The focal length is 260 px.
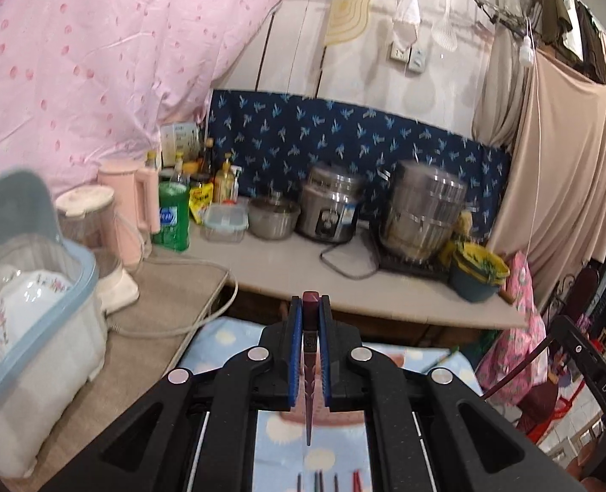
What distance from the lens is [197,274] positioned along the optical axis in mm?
616

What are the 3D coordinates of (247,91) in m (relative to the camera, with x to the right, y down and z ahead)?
(-0.246, -0.670, 0.982)

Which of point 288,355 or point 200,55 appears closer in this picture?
point 288,355

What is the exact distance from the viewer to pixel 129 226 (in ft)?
1.718

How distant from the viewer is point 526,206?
0.884 meters

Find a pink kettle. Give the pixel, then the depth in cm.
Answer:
[135,201], 51.7 cm

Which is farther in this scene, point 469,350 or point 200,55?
point 469,350

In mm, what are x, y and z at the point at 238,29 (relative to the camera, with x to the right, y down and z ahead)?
(-282, -910, 798)

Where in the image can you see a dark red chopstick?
(310, 384)

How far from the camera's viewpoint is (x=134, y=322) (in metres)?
0.425

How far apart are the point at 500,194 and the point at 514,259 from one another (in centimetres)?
32.7

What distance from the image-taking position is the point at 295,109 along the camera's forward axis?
100.1 centimetres

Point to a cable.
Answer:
(172,333)

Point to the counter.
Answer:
[291, 265]

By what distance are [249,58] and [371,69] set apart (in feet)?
1.912

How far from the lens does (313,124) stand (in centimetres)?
102.3

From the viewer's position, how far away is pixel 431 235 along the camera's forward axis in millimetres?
791

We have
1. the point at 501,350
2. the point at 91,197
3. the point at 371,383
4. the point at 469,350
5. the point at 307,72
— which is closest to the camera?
the point at 371,383

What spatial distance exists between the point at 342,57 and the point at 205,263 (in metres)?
1.052

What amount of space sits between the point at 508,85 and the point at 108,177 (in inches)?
60.98

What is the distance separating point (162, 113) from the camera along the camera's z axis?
2.531 feet
